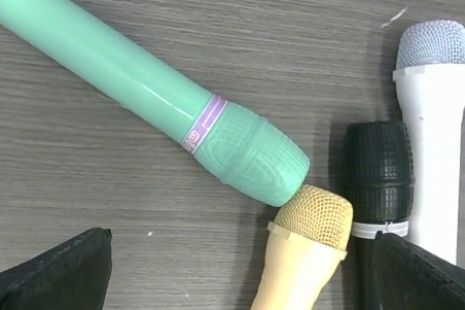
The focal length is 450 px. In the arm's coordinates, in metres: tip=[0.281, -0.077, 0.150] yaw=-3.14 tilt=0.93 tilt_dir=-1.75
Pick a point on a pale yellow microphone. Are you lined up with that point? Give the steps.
Pale yellow microphone: pixel (281, 294)
Where the gripper would land if lowered vertically: (194, 217)
Gap right in the image: about 0.046 m
Gap up in the image: about -0.043 m
Image right, in the arm's axes = (cos(yaw), sin(yaw)) = (cos(-3.14), sin(-3.14)) = (-1.000, -0.002)
Image up, in the arm's axes = (-sin(yaw), cos(yaw)) = (0.002, -1.000)
Move = gap right * image right + gap up * image up = 0.046 * (-1.000, -0.002) + (-0.043) * (0.002, -1.000) = (-0.046, 0.043) m
Target = tip + move = (0.281, -0.077) + (-0.046, 0.043) = (0.235, -0.034) m
Length of the move = sqrt((-0.046)^2 + 0.043^2) = 0.063 m
Lined up (within 0.02 m)? 0.063 >= 0.02, so no
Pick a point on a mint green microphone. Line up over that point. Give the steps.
Mint green microphone: pixel (121, 62)
Where the gripper would land if lowered vertically: (194, 217)
Gap right in the image: about -0.044 m
Gap up in the image: about 0.085 m
Image right, in the arm's axes = (cos(yaw), sin(yaw)) = (cos(-3.14), sin(-3.14)) = (-1.000, -0.002)
Image up, in the arm's axes = (-sin(yaw), cos(yaw)) = (0.002, -1.000)
Move = gap right * image right + gap up * image up = -0.044 * (-1.000, -0.002) + 0.085 * (0.002, -1.000) = (0.044, -0.085) m
Target = tip + move = (0.281, -0.077) + (0.044, -0.085) = (0.325, -0.162) m
Length of the move = sqrt(0.044^2 + (-0.085)^2) = 0.096 m
Lined up before the move (within 0.02 m)? 0.096 >= 0.02, so no
